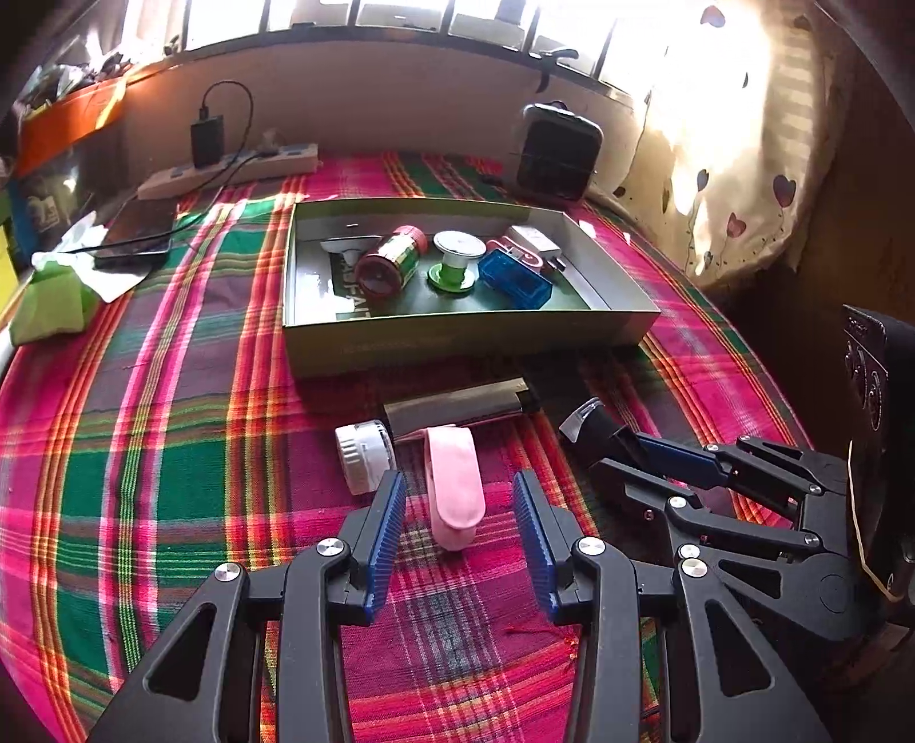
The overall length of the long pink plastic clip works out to 5 cm.
